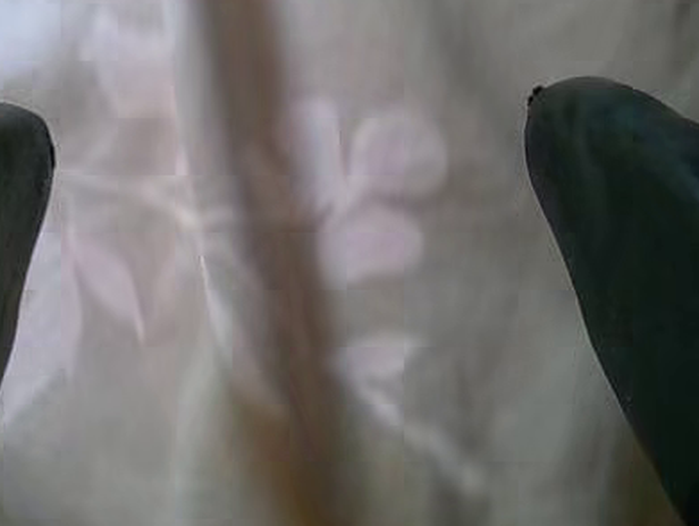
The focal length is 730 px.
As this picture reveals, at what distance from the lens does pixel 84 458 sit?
0.457 ft

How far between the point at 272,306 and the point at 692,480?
8.0cm

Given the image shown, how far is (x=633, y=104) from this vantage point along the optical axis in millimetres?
82

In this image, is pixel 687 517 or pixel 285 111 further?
pixel 285 111

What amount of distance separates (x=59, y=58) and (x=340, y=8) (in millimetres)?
61

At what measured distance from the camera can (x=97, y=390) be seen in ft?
0.459

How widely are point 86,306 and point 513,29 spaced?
98mm

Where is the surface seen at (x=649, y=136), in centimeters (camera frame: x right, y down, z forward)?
(3.1, -1.3, 7.5)

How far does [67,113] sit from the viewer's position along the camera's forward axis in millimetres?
140

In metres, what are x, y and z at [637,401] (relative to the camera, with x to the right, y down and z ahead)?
(0.032, 0.015, 0.082)

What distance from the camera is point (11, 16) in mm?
144

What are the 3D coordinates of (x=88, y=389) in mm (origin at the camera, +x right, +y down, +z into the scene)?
(-52, 25, 140)

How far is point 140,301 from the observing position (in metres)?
0.140

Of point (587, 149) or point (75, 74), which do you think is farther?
point (75, 74)

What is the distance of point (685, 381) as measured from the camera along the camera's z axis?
0.073 m

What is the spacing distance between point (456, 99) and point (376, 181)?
21 mm

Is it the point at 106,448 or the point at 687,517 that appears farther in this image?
the point at 106,448

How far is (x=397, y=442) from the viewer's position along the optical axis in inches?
5.37

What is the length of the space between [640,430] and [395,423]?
60 millimetres

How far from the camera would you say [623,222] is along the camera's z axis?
7.9 centimetres

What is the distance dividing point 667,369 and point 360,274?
66 millimetres
